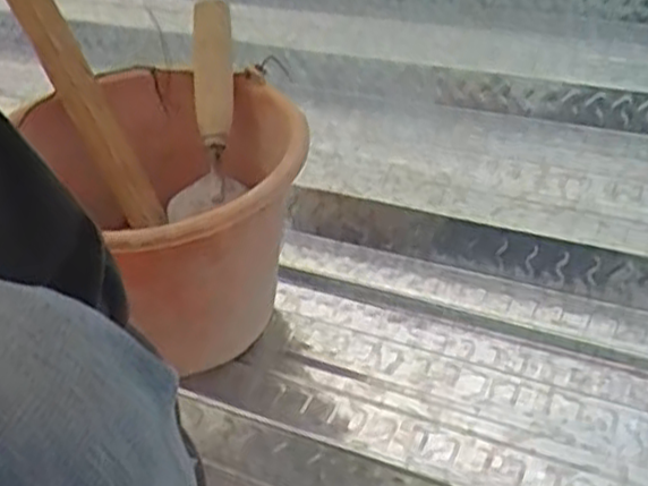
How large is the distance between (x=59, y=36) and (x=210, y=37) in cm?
13.4

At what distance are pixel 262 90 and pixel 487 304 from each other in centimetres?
32.1

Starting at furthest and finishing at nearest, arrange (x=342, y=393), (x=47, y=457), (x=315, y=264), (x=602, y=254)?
(x=315, y=264) > (x=602, y=254) > (x=342, y=393) > (x=47, y=457)

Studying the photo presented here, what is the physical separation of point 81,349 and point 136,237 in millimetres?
329

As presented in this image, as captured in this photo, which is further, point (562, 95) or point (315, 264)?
point (562, 95)

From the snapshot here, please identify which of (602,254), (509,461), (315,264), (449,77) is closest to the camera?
(509,461)

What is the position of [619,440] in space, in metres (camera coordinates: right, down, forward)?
(0.225, 0.150, 0.628)

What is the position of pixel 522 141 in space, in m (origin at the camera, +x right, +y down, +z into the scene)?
(0.246, -0.126, 1.019)

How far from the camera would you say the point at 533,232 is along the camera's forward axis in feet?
2.742

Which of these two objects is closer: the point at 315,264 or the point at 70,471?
the point at 70,471

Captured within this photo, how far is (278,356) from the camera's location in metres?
0.730

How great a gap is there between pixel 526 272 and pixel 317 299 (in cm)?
21.7

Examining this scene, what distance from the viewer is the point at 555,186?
0.908 meters

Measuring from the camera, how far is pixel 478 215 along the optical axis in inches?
33.94

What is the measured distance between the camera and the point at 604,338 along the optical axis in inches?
30.84

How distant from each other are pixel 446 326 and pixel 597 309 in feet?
0.500

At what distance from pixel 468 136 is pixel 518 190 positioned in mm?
183

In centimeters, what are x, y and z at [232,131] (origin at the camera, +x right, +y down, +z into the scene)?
(-8.6, -10.5, 77.5)

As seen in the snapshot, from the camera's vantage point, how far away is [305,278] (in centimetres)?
88.4

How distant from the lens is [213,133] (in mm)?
734

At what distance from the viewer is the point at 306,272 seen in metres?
0.892

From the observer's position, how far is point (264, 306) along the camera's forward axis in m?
0.785

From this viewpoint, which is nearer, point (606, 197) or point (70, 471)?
point (70, 471)
